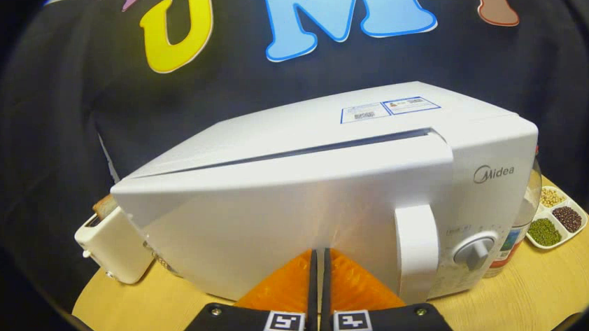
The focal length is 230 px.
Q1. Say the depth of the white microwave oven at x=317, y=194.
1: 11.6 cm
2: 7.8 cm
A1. 1

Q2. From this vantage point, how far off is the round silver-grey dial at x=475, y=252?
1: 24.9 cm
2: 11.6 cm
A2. 2

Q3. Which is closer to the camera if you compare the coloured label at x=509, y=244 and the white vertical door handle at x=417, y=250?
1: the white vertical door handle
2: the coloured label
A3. 1

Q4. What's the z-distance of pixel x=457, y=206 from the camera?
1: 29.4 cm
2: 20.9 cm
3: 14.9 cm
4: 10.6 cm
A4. 4

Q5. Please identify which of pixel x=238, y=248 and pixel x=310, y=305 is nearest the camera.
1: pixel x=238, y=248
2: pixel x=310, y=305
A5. 2

